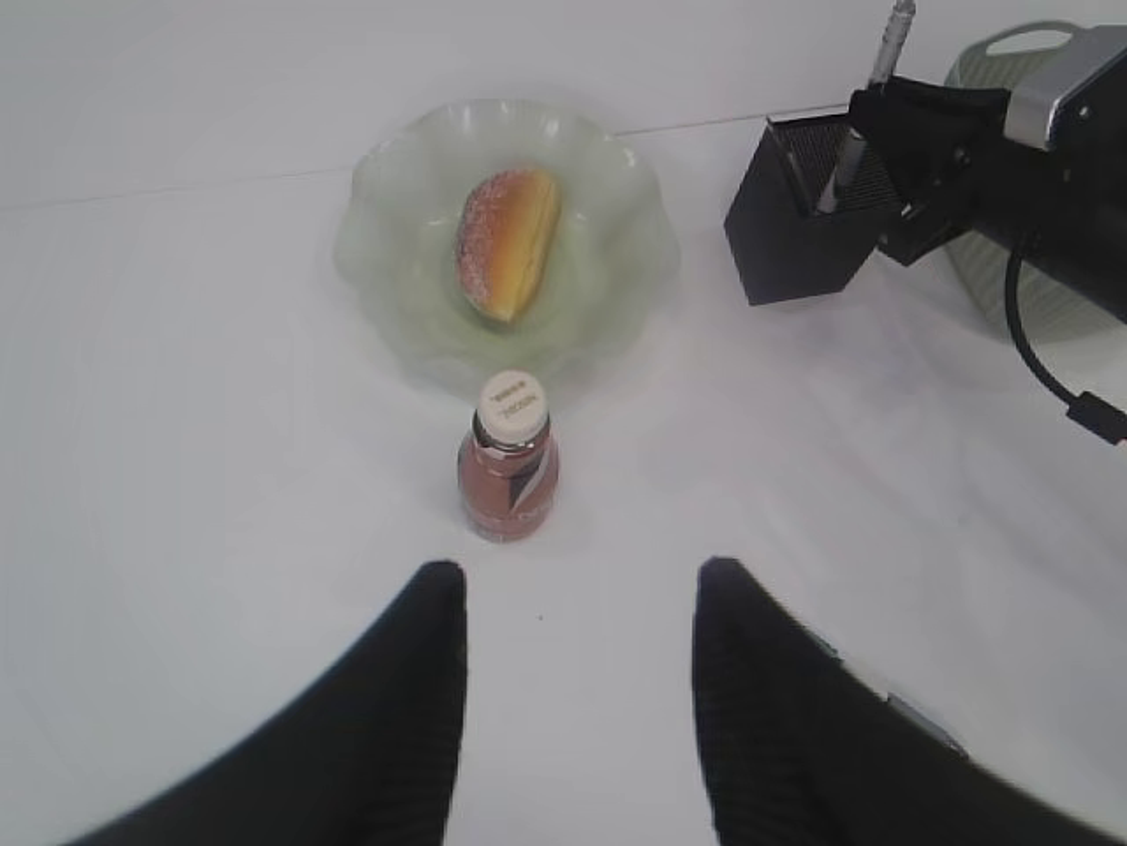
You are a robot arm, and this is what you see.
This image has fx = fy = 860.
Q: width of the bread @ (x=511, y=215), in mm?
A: About 58 mm across.
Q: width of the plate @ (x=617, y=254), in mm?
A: About 215 mm across.
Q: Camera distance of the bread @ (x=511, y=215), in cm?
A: 55.4 cm.
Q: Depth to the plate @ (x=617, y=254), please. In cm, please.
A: Depth: 59.9 cm.
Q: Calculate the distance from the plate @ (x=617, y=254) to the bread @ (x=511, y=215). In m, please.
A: Close to 0.085 m.
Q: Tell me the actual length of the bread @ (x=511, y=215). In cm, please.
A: around 10.2 cm
